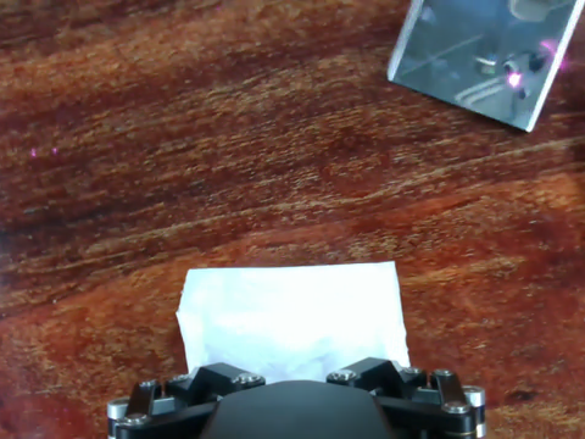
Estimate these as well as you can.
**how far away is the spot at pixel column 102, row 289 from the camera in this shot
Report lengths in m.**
0.369 metres

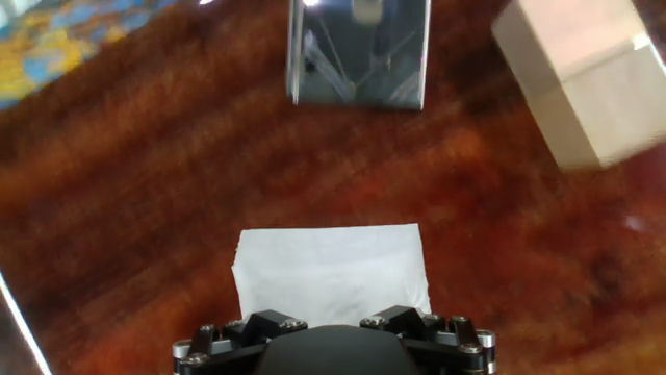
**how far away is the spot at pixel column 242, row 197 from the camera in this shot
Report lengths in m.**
0.358 metres

